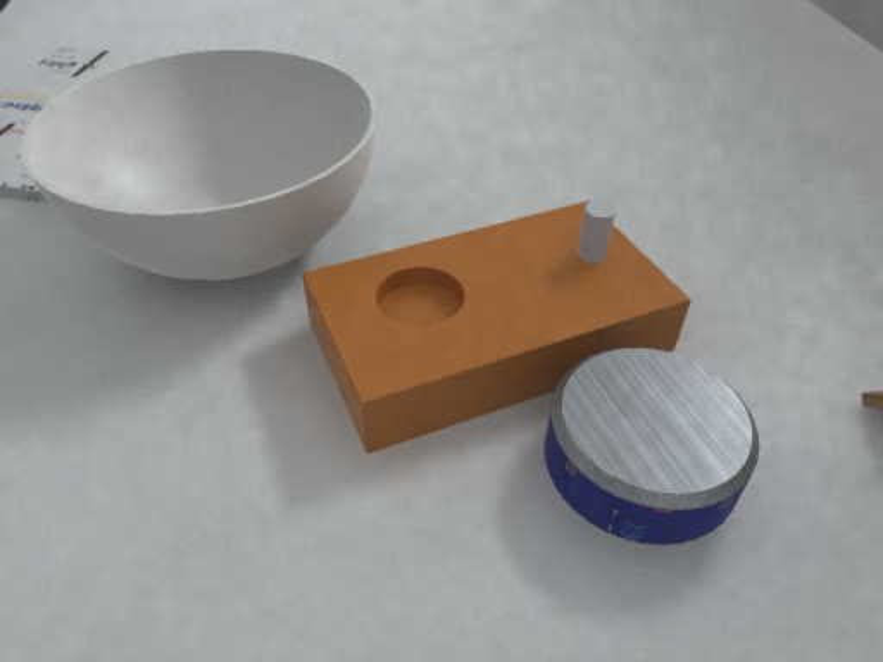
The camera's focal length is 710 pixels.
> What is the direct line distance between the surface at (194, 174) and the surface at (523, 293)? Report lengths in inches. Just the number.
9.8
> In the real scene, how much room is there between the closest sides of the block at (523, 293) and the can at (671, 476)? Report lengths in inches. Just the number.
0.4
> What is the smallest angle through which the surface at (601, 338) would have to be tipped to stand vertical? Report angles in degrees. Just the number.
1
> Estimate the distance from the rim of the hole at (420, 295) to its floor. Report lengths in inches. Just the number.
0.4
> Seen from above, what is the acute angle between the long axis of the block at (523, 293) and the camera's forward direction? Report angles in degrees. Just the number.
66
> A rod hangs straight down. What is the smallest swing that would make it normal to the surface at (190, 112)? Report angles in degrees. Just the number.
63
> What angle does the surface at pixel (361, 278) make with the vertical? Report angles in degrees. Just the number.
90
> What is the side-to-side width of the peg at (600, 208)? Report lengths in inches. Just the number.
0.6
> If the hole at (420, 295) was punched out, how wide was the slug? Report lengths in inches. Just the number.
1.7
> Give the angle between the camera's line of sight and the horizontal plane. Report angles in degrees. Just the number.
44
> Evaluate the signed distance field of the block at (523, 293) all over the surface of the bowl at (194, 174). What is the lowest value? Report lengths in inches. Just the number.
0.7
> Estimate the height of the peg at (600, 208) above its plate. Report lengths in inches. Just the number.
1.1
